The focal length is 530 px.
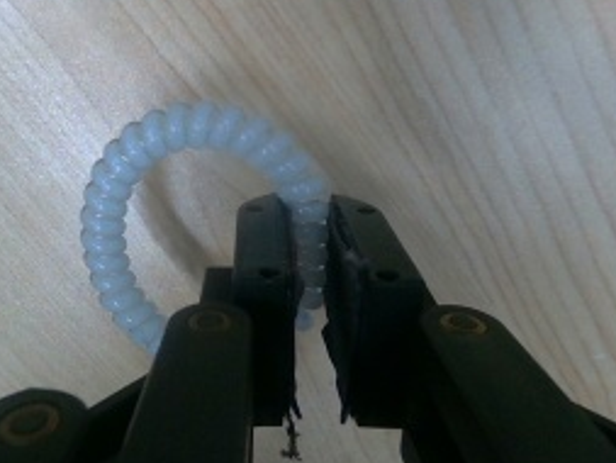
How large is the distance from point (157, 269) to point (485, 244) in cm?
9.0

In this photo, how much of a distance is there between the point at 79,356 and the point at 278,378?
88 mm

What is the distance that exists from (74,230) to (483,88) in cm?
11.1

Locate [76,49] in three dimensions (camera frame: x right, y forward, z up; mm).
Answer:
(-55, 120, 43)

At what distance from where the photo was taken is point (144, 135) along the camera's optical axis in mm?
89

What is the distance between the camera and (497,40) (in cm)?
13.4

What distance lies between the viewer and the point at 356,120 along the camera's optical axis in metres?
0.14

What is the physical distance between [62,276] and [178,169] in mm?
43

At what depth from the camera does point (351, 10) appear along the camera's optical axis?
126 millimetres

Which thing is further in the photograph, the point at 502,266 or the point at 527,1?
the point at 502,266

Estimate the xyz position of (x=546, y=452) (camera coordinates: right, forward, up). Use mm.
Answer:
(23, 54, -21)

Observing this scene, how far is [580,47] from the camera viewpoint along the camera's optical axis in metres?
0.14

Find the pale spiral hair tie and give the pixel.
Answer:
(152,154)

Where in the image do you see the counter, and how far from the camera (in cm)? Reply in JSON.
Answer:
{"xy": [529, 71], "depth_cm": 13.7}

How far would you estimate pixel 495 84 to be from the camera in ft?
0.45

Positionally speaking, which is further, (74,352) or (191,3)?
(74,352)

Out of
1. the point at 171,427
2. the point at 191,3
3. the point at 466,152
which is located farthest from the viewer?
the point at 466,152

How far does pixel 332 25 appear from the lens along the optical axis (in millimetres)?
127

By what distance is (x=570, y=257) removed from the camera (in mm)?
156
